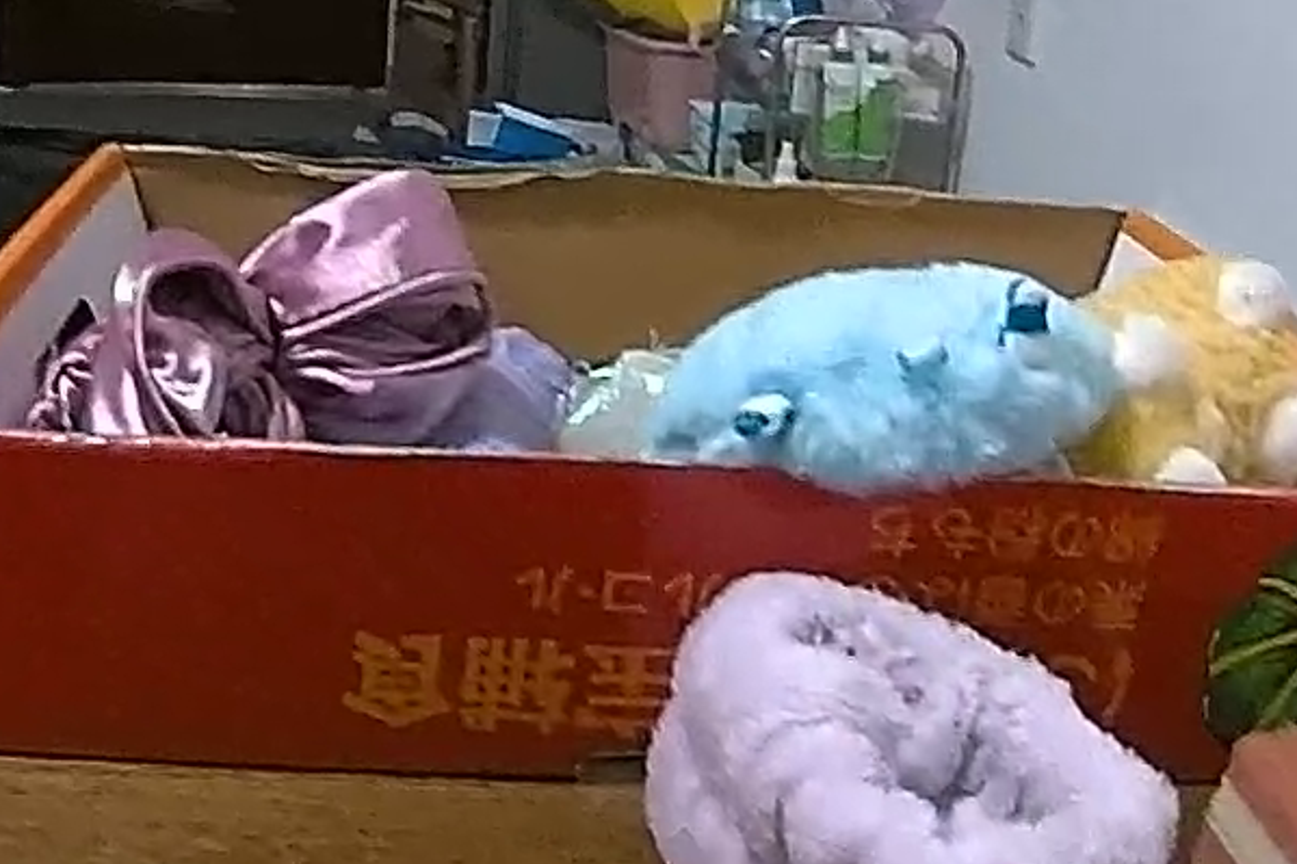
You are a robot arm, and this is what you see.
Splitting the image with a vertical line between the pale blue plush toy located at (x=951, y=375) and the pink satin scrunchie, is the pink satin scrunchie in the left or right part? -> Left.
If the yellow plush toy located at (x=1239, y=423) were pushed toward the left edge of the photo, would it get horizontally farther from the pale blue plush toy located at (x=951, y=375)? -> No.
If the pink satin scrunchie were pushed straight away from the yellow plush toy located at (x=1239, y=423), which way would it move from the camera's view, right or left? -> Left.
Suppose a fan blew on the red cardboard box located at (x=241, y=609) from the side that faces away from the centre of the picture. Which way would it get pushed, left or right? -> Right.
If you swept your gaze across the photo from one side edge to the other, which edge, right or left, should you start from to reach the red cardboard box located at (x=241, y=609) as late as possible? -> Right.
